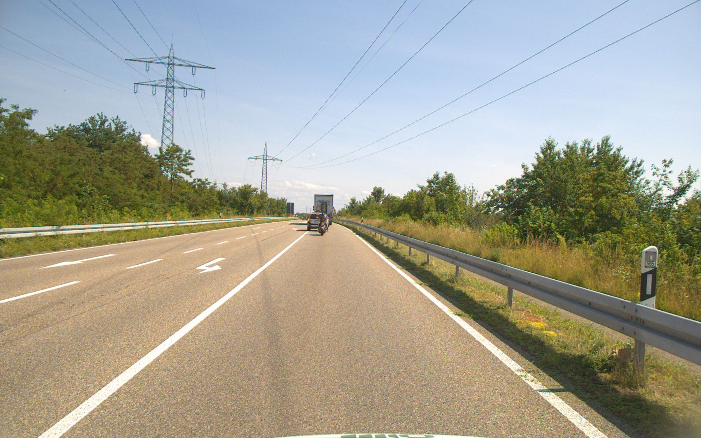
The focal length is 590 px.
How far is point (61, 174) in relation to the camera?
130 feet

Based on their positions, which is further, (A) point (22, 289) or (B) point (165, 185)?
(B) point (165, 185)

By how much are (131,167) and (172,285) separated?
43.8 metres

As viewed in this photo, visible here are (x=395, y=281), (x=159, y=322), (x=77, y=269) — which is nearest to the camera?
(x=159, y=322)

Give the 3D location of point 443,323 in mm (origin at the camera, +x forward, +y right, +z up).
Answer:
(8345, 1237, -1466)

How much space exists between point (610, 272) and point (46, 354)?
11.4 meters

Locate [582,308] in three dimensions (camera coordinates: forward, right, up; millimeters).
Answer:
(6606, 2534, -994)

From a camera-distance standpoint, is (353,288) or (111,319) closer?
(111,319)

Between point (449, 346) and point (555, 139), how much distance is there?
39.3 metres

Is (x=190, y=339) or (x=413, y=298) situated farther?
(x=413, y=298)

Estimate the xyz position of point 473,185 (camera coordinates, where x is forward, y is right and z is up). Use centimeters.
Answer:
(6232, 1238, 297)

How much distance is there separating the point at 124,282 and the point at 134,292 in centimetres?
178

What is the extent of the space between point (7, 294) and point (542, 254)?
13.5 metres

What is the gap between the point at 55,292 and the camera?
10743 mm

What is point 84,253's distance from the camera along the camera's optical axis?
2000 cm

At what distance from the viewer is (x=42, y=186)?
4058 cm

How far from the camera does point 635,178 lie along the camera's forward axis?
41.1 metres

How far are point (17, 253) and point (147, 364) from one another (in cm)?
1429

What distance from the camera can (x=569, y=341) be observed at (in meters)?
6.83

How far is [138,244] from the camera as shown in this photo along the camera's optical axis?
25.4 m

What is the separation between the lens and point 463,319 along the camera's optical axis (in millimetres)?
8646

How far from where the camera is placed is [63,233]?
22.2 metres

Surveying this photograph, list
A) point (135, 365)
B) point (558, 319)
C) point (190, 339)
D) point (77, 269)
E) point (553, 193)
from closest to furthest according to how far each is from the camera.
point (135, 365) → point (190, 339) → point (558, 319) → point (77, 269) → point (553, 193)
